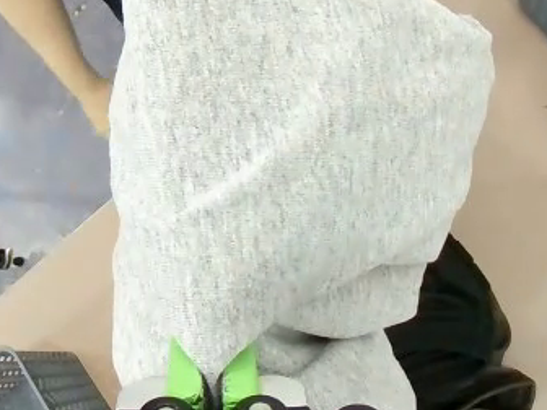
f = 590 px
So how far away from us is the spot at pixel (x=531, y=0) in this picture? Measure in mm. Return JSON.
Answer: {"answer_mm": 581}
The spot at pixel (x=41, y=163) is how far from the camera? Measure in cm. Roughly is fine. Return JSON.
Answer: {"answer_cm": 173}
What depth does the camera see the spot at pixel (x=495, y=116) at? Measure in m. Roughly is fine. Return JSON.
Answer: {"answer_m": 0.61}
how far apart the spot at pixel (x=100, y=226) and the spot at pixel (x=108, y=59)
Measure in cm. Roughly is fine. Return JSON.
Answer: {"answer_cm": 120}
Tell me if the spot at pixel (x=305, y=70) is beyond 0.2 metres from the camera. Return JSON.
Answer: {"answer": false}
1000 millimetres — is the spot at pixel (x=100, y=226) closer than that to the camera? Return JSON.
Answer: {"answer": true}
